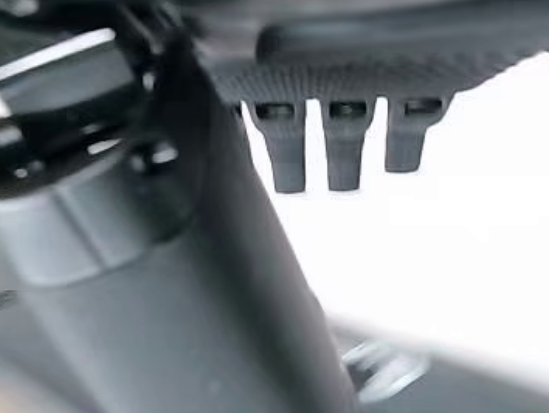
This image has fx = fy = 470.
**Question:** Along the viewing direction, how far away is the spot at pixel column 469, row 86? [centimeters]
**Answer:** 8.4 centimeters

**Question:** At what distance from the camera does the spot at pixel column 306, row 390 appear? [centimeters]
**Answer:** 7.7 centimeters

**Question:** Are the camera and the spot at pixel column 346, row 48 separated by more than 11 centimeters?
**Answer:** No

**Question:** How much farther off is the spot at pixel column 396, row 362 than the spot at pixel column 273, row 75? [centimeters]
**Answer:** 66.1 centimeters

**Question:** How long would a straight line from the spot at pixel column 273, row 75 to the spot at pixel column 346, row 48 be? [centimeters]
**Answer:** 1.9 centimeters

**Question:** Tell me how far into the scene the spot at pixel column 176, row 89 sits, measured from the camera. [centimeters]
**Answer:** 6.0 centimeters

